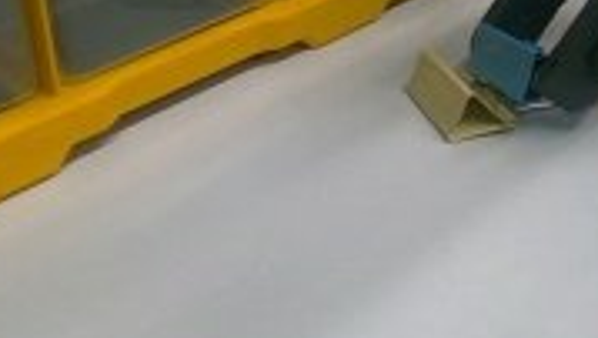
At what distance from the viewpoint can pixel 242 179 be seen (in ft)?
0.847

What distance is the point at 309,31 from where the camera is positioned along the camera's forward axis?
33.5 cm

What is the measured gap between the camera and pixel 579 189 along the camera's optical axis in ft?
0.848

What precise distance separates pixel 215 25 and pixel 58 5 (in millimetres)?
78

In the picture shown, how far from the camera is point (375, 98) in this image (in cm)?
30.7

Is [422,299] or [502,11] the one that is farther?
[502,11]

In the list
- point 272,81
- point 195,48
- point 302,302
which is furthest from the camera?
point 272,81

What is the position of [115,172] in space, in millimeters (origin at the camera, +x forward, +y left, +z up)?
(260, 67, -1)

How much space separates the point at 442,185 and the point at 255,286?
0.081 metres

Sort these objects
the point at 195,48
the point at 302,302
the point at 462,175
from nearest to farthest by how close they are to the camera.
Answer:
the point at 302,302 < the point at 462,175 < the point at 195,48

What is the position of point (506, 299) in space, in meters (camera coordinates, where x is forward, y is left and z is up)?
(0.215, -0.058, -0.037)

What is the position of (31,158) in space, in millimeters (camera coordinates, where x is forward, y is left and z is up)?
(247, 94, 4)

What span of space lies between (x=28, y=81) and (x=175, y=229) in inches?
3.02

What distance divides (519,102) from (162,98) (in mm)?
143

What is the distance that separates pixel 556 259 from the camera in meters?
0.228

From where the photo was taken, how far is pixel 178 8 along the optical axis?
11.30 inches

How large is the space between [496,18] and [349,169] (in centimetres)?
9.4

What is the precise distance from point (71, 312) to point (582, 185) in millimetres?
175

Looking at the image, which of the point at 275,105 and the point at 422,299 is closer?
the point at 422,299

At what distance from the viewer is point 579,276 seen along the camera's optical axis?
22.3cm

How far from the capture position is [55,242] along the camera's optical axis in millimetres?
228

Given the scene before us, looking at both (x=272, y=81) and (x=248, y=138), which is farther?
(x=272, y=81)

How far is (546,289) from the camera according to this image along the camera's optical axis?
0.218m
